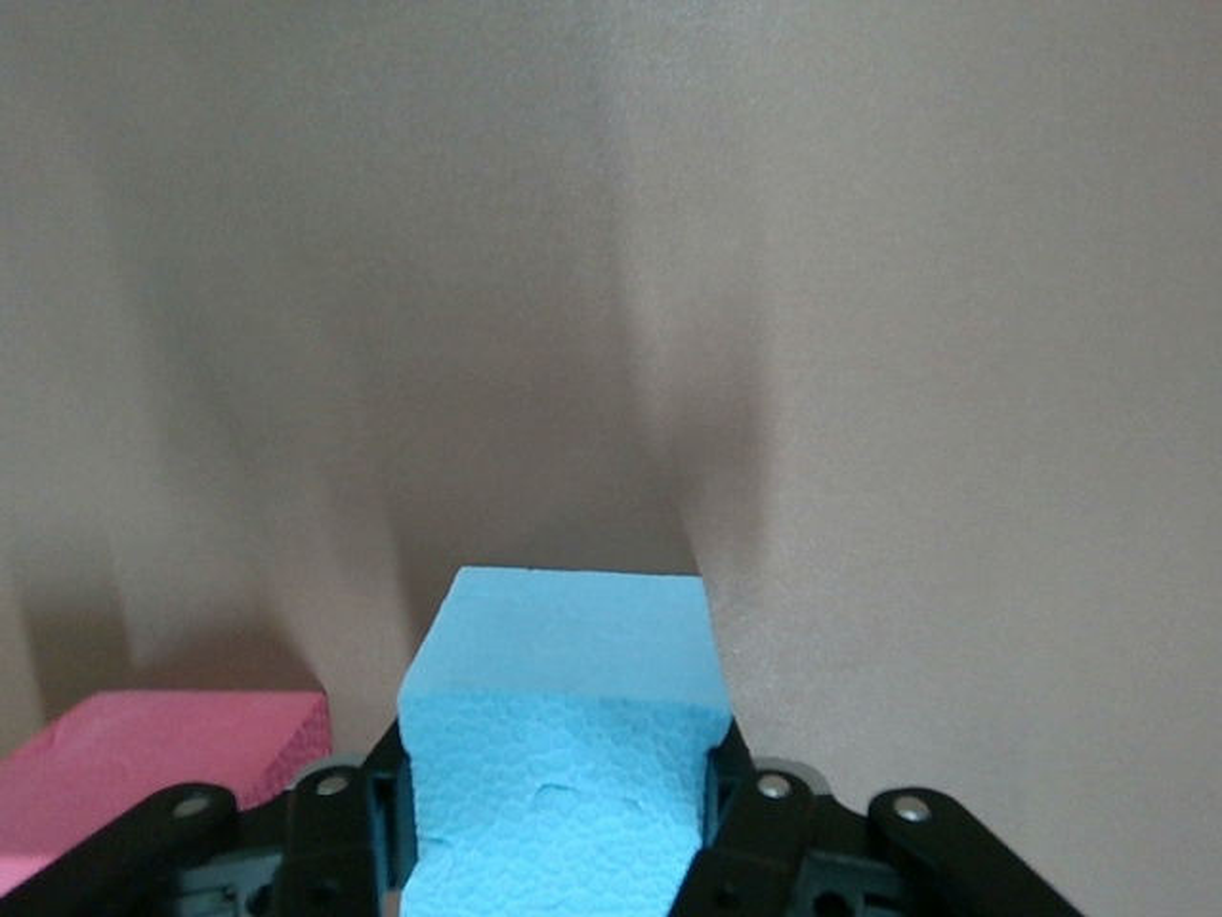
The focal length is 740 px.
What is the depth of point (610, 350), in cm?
17.1
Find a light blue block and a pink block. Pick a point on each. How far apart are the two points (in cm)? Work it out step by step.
Light blue block: pixel (566, 705), depth ≈ 12.1 cm
Pink block: pixel (121, 746), depth ≈ 16.5 cm
Gap in the image plane ≈ 10.6 cm
Depth gap = 16.5 - 12.1 = 4.4 cm
Distance = √(gap in the image plane² + depth gap²) = √(10.6² + 4.4²) = 11.5 cm
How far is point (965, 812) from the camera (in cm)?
10.7
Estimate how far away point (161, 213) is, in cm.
16.5
